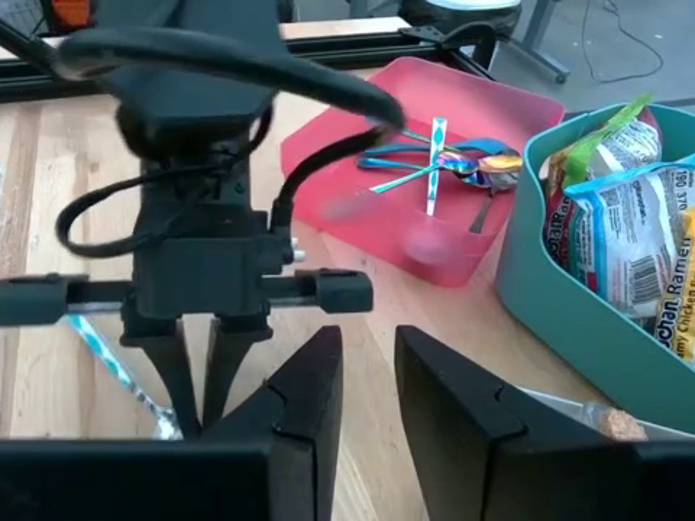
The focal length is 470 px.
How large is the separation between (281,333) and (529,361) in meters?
0.178

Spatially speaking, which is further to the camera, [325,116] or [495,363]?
[325,116]

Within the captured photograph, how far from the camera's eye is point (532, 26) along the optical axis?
290.8 cm

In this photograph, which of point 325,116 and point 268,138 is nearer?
point 325,116

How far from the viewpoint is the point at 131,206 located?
0.408m

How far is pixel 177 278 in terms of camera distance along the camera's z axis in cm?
18.5

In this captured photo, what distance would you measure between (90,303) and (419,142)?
0.394 m

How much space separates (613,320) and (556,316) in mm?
45

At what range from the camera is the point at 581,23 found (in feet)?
11.282

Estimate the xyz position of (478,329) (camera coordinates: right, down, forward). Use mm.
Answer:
(98, 52, 359)

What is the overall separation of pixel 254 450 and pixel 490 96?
52.6 cm

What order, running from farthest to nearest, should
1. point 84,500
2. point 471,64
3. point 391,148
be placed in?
point 471,64 → point 391,148 → point 84,500

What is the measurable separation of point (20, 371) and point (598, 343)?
36.9 centimetres

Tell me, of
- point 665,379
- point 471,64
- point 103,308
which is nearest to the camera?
point 103,308

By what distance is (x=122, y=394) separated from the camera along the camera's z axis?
0.940ft

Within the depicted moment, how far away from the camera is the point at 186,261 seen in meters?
0.184

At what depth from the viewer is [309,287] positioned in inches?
9.87

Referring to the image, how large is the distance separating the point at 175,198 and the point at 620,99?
3022 mm

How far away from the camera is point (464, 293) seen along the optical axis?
382 millimetres

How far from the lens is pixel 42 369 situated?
29.1 cm

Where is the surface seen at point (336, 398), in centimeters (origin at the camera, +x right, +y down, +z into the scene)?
(-0.2, 2.4, 8.2)

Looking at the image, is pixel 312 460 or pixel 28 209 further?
pixel 28 209

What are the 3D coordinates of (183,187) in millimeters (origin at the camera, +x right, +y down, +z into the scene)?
(-76, -34, 213)
